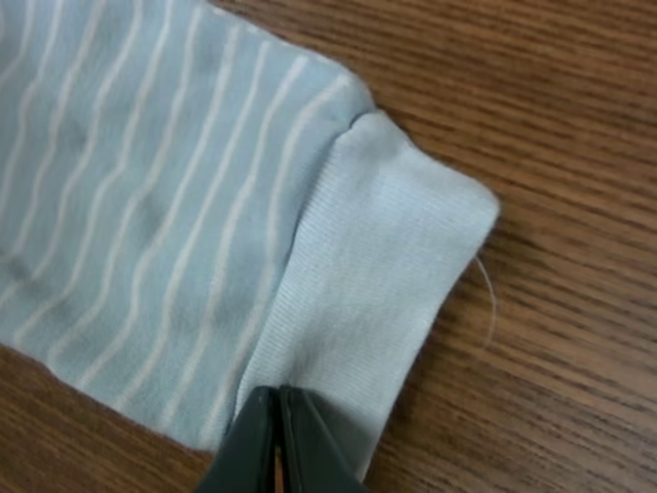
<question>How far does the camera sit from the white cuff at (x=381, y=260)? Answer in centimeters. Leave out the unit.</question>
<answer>9.2</answer>
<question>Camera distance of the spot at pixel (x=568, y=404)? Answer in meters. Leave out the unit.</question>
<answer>0.091</answer>
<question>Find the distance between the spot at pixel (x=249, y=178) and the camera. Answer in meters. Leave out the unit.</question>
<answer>0.096</answer>
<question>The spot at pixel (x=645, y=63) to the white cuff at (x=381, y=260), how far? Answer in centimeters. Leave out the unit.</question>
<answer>6.2</answer>
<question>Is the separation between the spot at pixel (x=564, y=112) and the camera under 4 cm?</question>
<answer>nope</answer>
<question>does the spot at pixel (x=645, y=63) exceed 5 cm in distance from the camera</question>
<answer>yep</answer>
